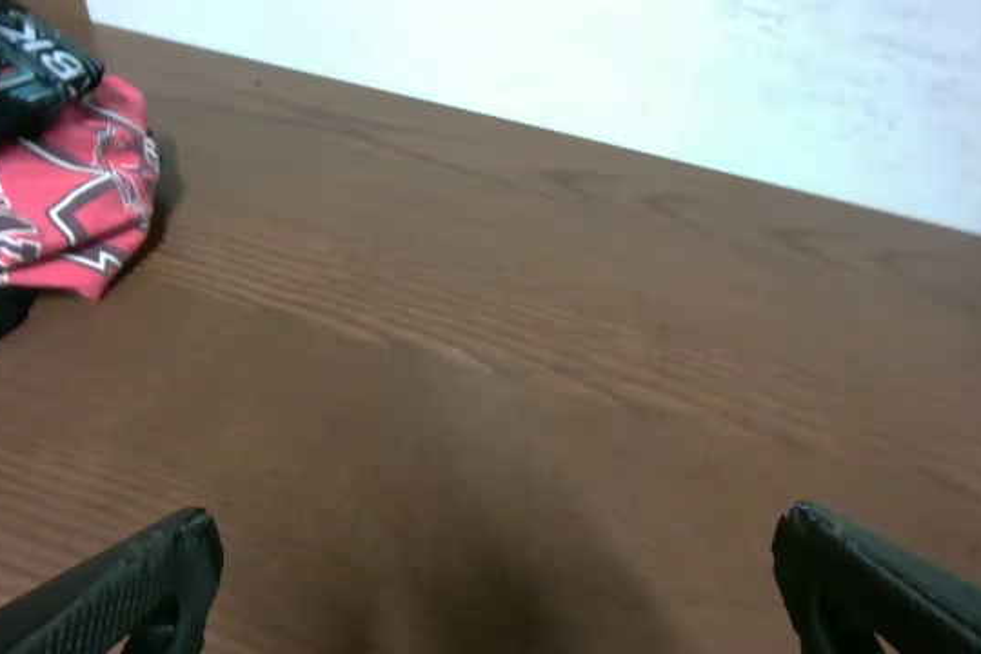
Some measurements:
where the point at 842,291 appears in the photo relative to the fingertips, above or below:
above
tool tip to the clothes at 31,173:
35.4 centimetres
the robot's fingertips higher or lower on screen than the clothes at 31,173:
lower
